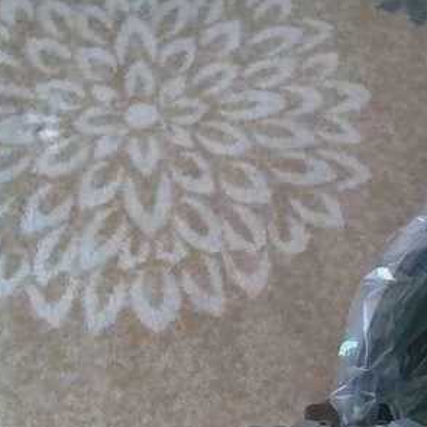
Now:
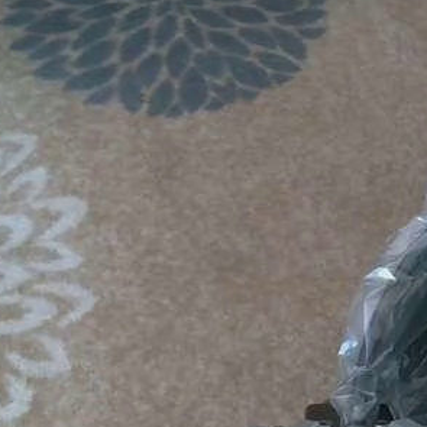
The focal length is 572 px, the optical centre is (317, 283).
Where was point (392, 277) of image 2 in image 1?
moved
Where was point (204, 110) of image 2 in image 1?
out of view
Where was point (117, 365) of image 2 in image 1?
[384, 234]
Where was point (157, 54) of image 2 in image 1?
out of view
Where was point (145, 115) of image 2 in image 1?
out of view
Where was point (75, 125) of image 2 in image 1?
[367, 24]
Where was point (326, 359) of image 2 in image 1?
out of view
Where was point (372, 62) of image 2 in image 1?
out of view
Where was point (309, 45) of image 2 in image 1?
out of view
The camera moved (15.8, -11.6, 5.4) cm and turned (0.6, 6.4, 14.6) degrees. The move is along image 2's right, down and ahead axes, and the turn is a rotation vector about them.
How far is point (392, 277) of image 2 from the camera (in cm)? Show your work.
Match in image 1: it moved, so can't triangulate
Estimated depth ~ 17.1 cm
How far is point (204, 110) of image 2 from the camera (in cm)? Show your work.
Match in image 1: out of view, so can't triangulate
Estimated depth ~ 60.2 cm
